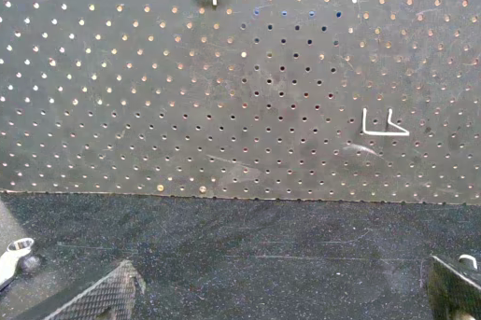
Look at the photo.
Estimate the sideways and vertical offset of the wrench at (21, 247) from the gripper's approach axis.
10.2 in left and 5.2 in down.
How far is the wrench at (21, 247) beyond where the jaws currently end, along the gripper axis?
Approximately 5.6 in.
